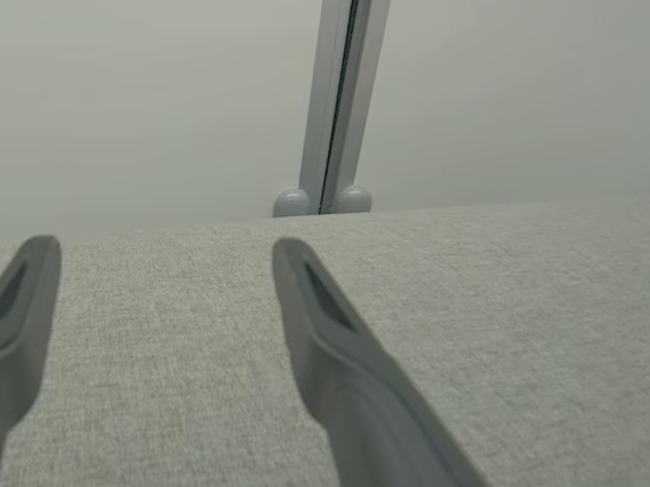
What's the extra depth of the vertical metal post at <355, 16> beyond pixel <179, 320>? 35.4 centimetres
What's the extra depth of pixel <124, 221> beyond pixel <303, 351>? 47.5 centimetres
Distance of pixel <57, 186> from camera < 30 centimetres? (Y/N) N
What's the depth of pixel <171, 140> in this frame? 53.9 centimetres
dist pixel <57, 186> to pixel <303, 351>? 50.8 centimetres
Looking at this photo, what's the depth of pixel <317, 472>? 15.6 centimetres
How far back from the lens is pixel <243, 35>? 51.3 centimetres
